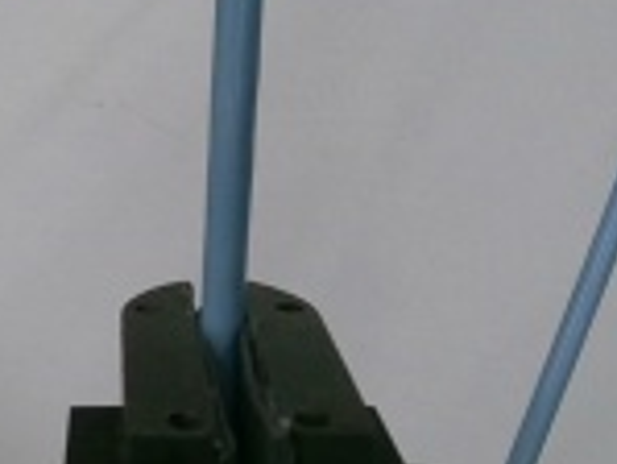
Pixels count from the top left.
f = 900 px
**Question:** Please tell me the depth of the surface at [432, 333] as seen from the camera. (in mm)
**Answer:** 294 millimeters.

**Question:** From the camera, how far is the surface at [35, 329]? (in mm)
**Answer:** 328 millimeters.

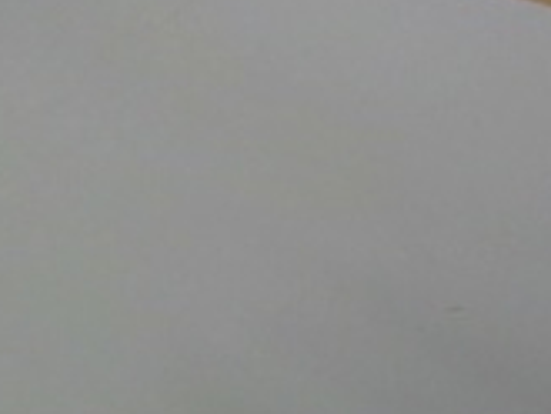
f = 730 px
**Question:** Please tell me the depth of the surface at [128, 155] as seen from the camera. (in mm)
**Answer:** 323 millimeters.

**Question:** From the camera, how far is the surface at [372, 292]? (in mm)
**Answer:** 265 millimeters.

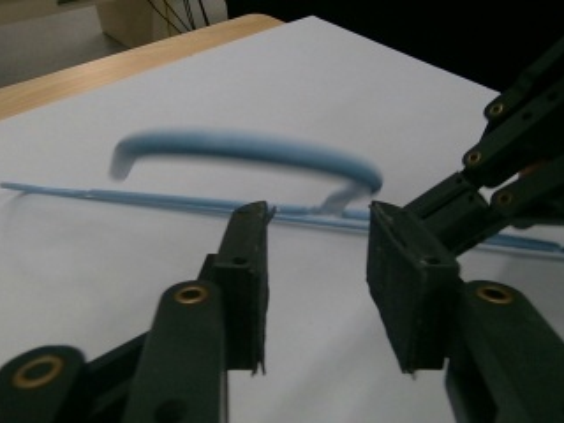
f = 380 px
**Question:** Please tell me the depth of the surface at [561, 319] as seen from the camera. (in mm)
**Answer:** 212 millimeters.

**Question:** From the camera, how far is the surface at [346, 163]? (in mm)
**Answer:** 298 millimeters.

